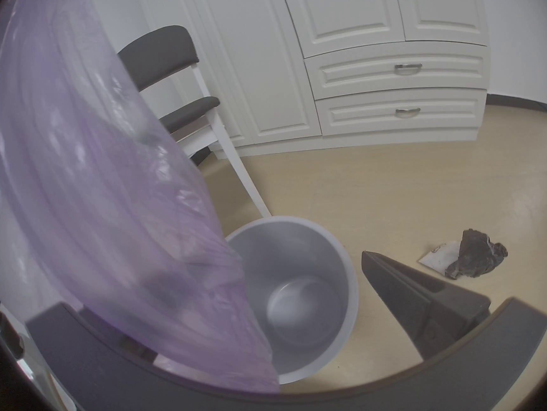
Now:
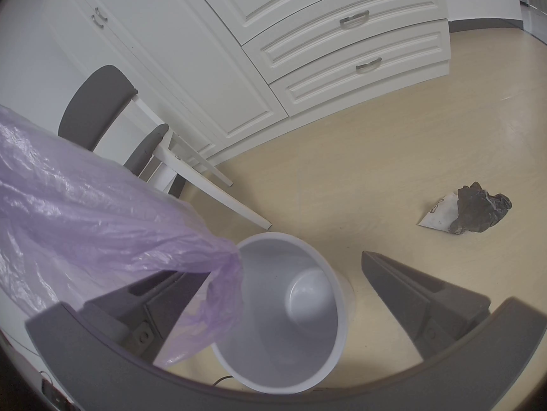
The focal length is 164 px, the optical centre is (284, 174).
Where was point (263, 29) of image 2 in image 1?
[327, 51]
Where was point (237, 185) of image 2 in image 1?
[253, 181]
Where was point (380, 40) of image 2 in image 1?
[424, 93]
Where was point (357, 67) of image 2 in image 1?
[397, 111]
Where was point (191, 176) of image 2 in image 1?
[230, 150]
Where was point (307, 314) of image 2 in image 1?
[288, 320]
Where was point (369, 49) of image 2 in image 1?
[412, 98]
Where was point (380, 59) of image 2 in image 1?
[418, 109]
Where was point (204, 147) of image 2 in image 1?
[234, 136]
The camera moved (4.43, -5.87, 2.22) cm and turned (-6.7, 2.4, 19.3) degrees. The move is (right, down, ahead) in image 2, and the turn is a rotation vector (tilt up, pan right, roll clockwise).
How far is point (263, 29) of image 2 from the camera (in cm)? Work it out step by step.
In image 1: (327, 51)
Lens distortion: too large to triangulate
Estimated depth ≈ 44.7 cm
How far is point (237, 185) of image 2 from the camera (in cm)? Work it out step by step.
In image 1: (253, 181)
Lens distortion: small
Without the rotation = (253, 181) rotated by (6.7, -2.4, -19.3) degrees = (247, 173)
Parallax in y = 173 - 185 = -12 px
Pixels from centre = 173 - 174 = -1 px
Depth = (focal length · move down - pixels from centre · move ahead) / parallax = (164 · (-5.87) - (-1) · 2.22) / (-12) = (-962.68 - (-2.22)) / (-12) = -960.46 / (-12) = 80.0 cm
